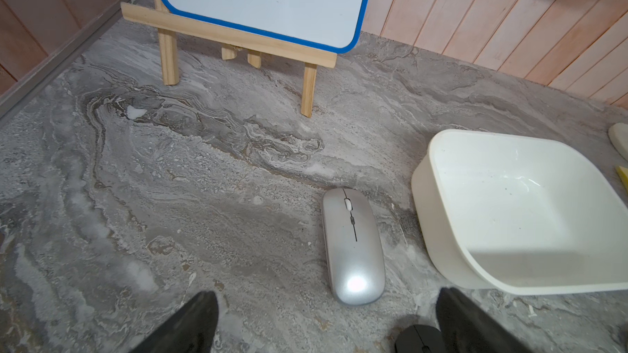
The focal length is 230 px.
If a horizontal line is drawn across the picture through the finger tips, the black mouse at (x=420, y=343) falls below it.
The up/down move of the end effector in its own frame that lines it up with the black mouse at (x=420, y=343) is 13 cm down.
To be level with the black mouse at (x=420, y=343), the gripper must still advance 5 cm.
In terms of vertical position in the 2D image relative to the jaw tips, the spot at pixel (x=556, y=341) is further down.
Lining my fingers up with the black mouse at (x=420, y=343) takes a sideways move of 8 cm to the right.
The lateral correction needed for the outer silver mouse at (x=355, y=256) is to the right.
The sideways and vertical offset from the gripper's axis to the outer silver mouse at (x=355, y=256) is 3 cm to the right and 8 cm down.
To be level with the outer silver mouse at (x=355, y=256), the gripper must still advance 9 cm.
